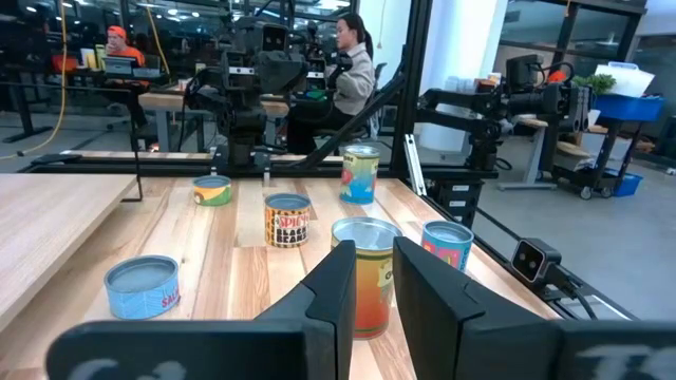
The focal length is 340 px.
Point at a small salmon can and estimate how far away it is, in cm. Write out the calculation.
Position in the image: (212, 185)
Edge pixels: (194, 190), (230, 190)
Size in the image = 230 − 194 = 36 px
Physical size ≈ 5.9 cm
Depth = focal length × physical size ÷ size in the image = 340 × 5.9 ÷ 36 = 55.7 cm
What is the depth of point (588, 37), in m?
3.73
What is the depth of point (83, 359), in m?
0.04
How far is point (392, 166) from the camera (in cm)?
85.9
